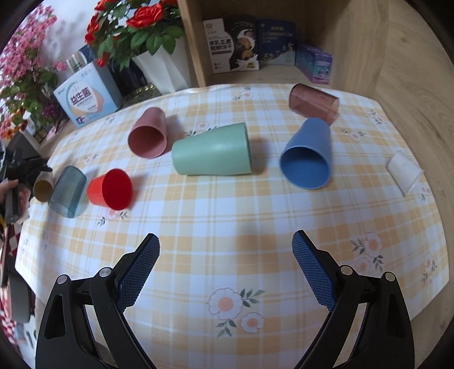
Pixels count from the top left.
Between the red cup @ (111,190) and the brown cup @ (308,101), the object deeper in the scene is the brown cup.
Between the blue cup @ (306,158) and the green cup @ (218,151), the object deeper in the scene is the blue cup.
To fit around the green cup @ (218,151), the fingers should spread 6cm.
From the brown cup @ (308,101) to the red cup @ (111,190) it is 38cm.
